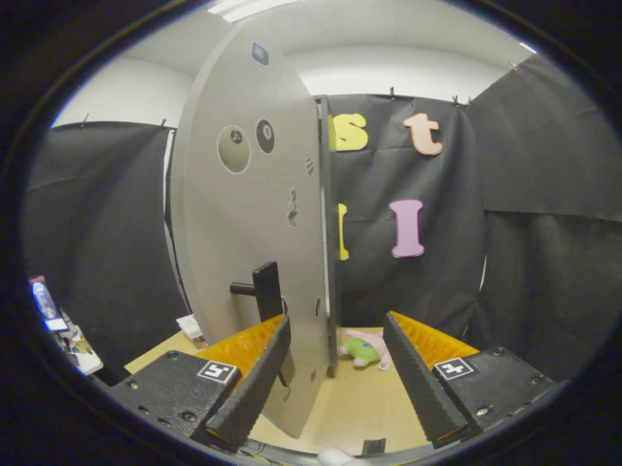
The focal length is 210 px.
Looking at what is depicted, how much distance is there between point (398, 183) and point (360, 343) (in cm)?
82.2

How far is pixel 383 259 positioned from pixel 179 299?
4.110 feet

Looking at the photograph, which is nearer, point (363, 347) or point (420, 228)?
point (363, 347)

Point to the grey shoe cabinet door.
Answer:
[244,213]

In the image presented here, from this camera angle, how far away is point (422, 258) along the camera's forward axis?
0.889 metres

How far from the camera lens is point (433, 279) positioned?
87.8 cm

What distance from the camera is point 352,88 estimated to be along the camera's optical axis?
3.005 ft

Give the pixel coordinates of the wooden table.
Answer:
[354, 401]

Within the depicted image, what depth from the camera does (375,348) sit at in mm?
632

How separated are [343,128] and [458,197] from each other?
70.8 cm

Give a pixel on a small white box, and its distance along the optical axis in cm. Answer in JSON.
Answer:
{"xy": [190, 325], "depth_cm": 70.7}

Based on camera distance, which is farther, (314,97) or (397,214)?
(397,214)

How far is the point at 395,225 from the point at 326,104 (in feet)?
2.310

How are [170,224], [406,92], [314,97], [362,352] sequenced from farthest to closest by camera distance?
[170,224] > [406,92] > [362,352] > [314,97]

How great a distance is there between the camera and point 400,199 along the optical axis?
90.0cm

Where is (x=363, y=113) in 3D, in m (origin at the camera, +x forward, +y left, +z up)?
(0.908, -0.261, 0.732)

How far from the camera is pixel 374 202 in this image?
0.938 meters

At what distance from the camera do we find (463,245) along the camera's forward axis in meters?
0.818

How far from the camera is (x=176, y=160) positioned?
119 mm

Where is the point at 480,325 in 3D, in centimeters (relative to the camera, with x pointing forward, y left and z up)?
(70.4, -87.5, -56.6)
